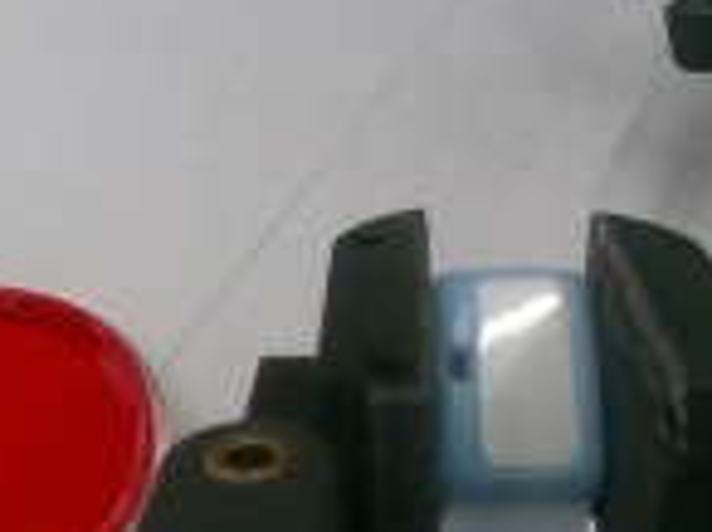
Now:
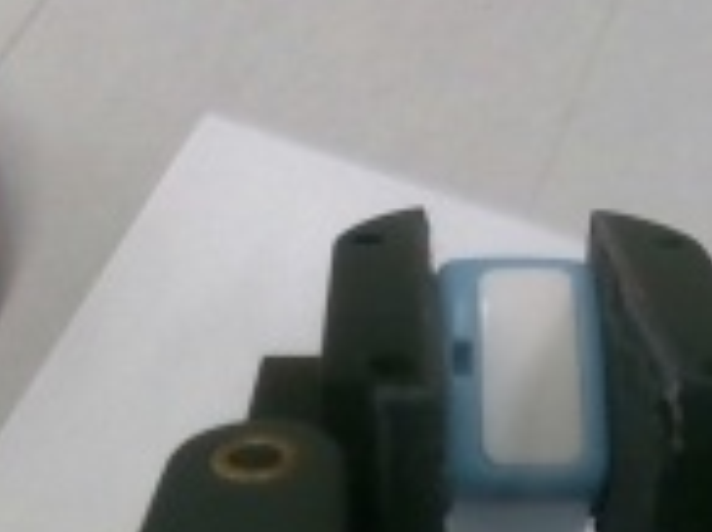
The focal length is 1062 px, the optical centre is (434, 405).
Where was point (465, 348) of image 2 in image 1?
moved
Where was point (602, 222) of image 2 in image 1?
on the gripper
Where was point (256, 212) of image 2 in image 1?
hidden
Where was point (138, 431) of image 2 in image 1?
out of view
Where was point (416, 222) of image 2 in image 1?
on the gripper
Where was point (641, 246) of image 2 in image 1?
on the gripper
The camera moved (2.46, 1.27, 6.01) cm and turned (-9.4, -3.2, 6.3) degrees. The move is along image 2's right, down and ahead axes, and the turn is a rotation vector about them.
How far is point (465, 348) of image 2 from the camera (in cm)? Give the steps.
Same point in image 1: it moved, so can't triangulate
Estimated depth ≈ 10.3 cm
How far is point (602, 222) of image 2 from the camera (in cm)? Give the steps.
Same point in image 1: it moves with the camera, so can't triangulate
Estimated depth ≈ 11.1 cm
